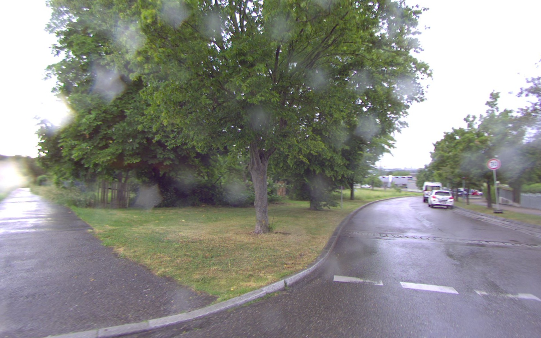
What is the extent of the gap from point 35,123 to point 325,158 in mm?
11954

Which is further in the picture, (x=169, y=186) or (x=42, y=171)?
(x=42, y=171)

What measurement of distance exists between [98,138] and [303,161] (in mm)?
8189

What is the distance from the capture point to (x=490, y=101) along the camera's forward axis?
2056cm

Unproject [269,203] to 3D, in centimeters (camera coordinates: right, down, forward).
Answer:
(-5, 184, 1751)

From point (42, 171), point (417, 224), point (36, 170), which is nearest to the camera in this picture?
point (417, 224)

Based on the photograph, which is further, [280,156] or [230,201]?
[230,201]

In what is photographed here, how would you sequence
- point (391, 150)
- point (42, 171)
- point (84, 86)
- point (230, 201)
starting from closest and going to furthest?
point (84, 86)
point (230, 201)
point (391, 150)
point (42, 171)

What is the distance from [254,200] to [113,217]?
399 centimetres

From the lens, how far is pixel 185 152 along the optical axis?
1556 centimetres

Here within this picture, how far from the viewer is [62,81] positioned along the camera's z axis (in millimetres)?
15056

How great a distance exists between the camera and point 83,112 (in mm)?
11654

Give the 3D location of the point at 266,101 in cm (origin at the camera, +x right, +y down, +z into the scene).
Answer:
(-7, -114, 561)

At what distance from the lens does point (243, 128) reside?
6.08 m

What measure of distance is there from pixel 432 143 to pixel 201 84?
36.2m

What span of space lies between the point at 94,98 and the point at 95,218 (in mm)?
6285

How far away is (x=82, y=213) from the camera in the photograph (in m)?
8.90

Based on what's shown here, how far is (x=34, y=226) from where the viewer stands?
6735mm

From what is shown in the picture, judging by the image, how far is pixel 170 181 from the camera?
15.7m

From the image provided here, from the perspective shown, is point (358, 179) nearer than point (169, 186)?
No

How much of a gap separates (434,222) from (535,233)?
307cm

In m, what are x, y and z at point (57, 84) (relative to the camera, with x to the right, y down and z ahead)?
(-10.20, -3.88, 15.14)

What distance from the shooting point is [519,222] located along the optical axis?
1280cm
